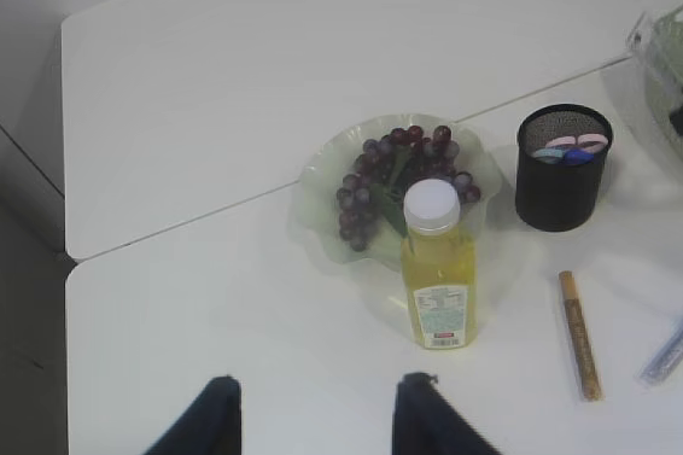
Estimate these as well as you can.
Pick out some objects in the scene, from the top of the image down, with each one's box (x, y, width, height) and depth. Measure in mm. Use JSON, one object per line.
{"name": "black mesh cup", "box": [515, 104, 98, 128], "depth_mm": 579}
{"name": "green glass bowl", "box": [293, 113, 209, 157], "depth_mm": 676}
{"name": "purple grape bunch", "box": [335, 126, 146, 126], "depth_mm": 662}
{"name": "yellow bottle", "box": [402, 180, 73, 170], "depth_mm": 463}
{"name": "brown pen", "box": [559, 270, 44, 131], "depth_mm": 523}

